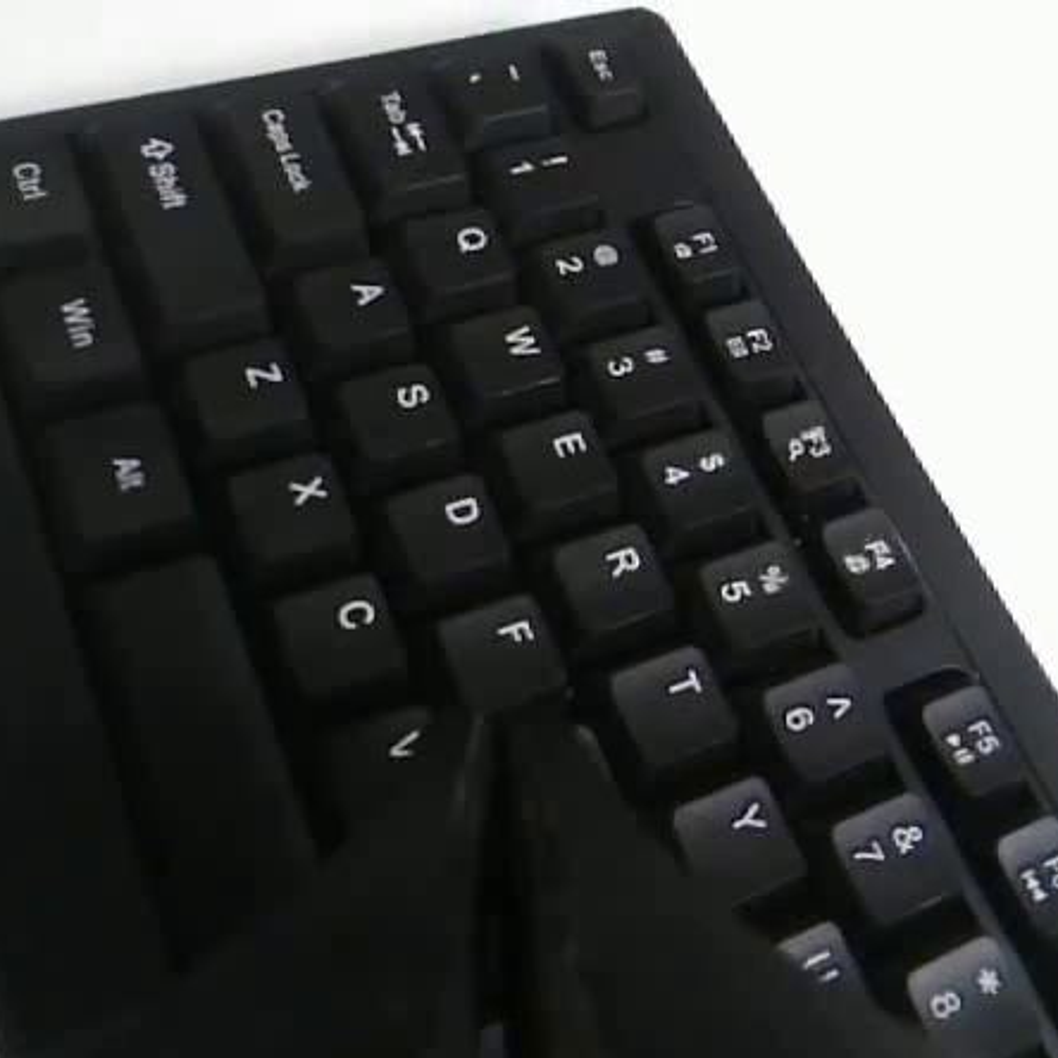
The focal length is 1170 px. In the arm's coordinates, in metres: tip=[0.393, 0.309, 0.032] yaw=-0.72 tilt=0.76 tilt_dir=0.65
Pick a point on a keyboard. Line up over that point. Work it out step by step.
Keyboard: pixel (318, 361)
Spot straight below the gripper: (453, 876)
Offset right in the image ≈ -0.021 m
Offset up in the image ≈ 0.071 m
Image right, in the arm's axes = (cos(yaw), sin(yaw)) = (cos(-0.72), sin(-0.72)) = (0.752, -0.659)
Image up, in the arm's axes = (-sin(yaw), cos(yaw)) = (0.659, 0.752)
Move = offset right × image right + offset up × image up = -0.021 × (0.752, -0.659) + 0.071 × (0.659, 0.752) = (0.031, 0.067) m
New position = tip + move = (0.393, 0.309) + (0.031, 0.067) = (0.424, 0.376) m
Length of the move = √(0.031² + 0.067²) = 0.074 m
Lined up before the move (within 0.02 m)? 0.074 ≥ 0.02, so no
